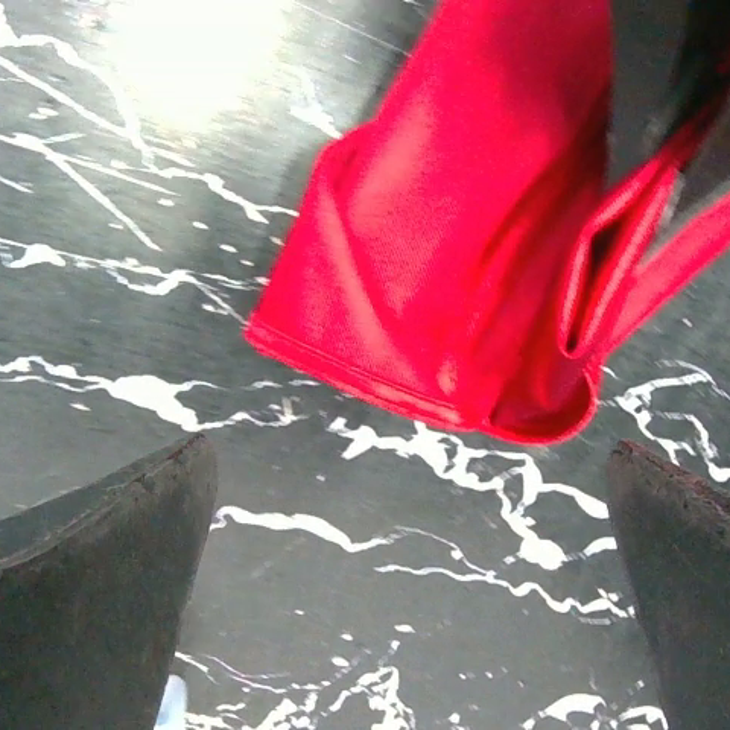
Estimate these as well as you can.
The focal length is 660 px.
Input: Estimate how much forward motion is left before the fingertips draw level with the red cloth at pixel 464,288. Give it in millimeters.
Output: 71 millimeters
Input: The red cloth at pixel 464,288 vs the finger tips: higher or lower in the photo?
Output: higher
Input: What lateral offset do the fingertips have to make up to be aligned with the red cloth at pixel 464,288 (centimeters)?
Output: 1.7 centimeters right
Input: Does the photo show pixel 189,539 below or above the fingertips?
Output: below
